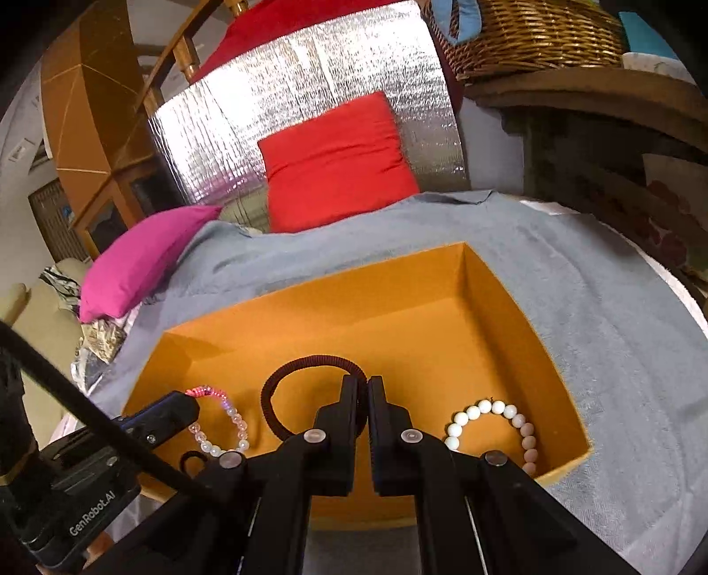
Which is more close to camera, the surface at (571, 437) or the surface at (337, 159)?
The surface at (571, 437)
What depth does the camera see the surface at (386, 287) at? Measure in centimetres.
25.4cm
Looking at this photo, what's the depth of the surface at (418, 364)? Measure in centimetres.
21.7cm
